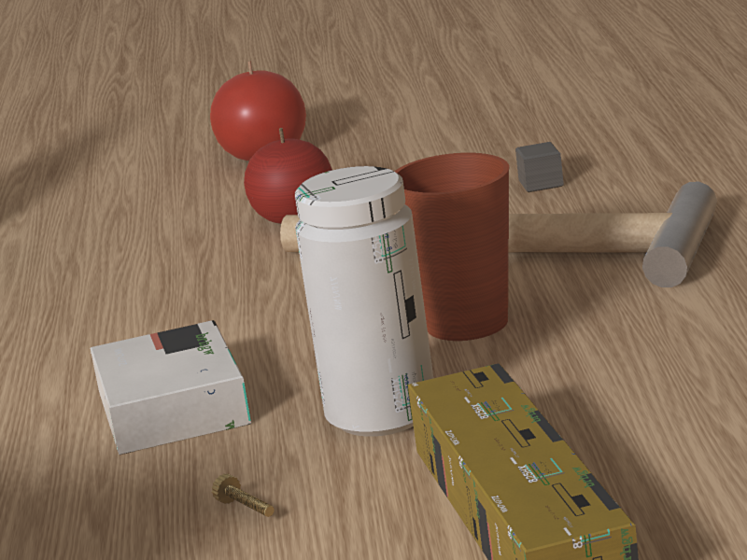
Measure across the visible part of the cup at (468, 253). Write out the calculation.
True span: about 11.0 cm
Edges: (448, 154), (486, 336)
Span in pixels = sqrt((486 - 448)^2 + (336 - 154)^2) = 186 px
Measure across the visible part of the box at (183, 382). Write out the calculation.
True span: about 7.6 cm
Edges: (102, 401), (239, 370)
Span in pixels = sqrt((239 - 102)^2 + (401 - 370)^2) = 140 px
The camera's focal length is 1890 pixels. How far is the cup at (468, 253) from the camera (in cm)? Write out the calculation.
Depth = focal length * true span / span in pixels = 1890 * 11.0 / 186 = 111.8 cm
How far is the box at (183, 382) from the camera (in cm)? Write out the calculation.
Depth = focal length * true span / span in pixels = 1890 * 7.6 / 140 = 102.6 cm
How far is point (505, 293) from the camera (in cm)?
109.9
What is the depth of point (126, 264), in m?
1.285
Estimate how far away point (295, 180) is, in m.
1.282
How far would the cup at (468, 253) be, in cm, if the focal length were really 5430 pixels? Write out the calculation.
Depth = focal length * true span / span in pixels = 5430 * 11.0 / 186 = 321.1 cm
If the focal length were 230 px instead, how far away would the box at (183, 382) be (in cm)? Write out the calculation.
Depth = focal length * true span / span in pixels = 230 * 7.6 / 140 = 12.5 cm
